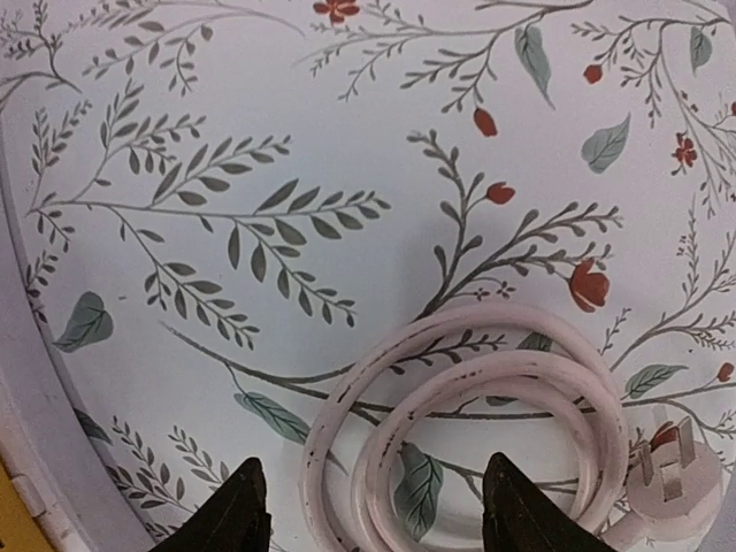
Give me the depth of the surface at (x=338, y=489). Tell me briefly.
4.5 in, roughly.
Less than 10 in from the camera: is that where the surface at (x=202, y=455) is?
yes
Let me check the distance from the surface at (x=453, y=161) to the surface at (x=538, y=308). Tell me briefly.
About 2.1 in, straight-line.
